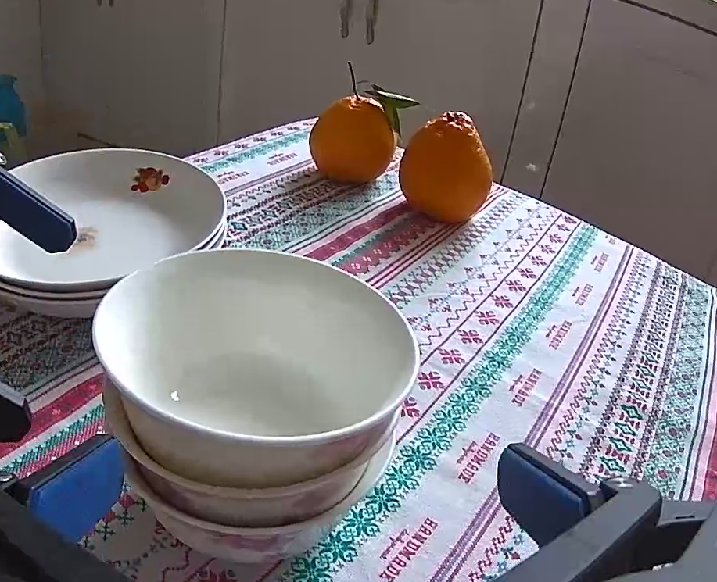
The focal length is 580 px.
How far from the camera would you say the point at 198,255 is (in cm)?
23.2

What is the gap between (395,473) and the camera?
0.899ft

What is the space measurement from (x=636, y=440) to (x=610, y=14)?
878 millimetres

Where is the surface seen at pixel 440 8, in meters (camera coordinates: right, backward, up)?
(0.170, -1.053, 0.560)

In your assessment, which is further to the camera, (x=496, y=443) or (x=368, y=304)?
(x=496, y=443)

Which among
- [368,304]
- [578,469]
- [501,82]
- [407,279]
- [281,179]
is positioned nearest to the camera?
[368,304]

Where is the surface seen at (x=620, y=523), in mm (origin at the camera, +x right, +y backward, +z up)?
(42, -80, -36)

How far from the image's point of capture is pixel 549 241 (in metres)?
0.515

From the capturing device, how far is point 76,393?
0.278 meters

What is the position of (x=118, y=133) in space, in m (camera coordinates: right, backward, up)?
(-0.742, -1.668, 0.498)

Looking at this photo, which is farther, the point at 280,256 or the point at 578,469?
the point at 578,469

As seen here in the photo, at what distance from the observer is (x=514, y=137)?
110.6 centimetres

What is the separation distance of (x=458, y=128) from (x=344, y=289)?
277 millimetres

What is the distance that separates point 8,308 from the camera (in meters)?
0.321

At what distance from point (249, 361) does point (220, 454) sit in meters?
0.087

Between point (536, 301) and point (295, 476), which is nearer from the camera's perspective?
point (295, 476)

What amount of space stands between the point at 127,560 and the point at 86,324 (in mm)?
162

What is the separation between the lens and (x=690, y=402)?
1.156 feet

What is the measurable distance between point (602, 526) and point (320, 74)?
1294mm

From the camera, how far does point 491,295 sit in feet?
1.379

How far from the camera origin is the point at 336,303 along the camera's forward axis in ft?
0.783

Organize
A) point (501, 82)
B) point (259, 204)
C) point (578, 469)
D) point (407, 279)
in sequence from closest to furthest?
point (578, 469)
point (407, 279)
point (259, 204)
point (501, 82)

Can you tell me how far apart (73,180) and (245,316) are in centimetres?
25.9
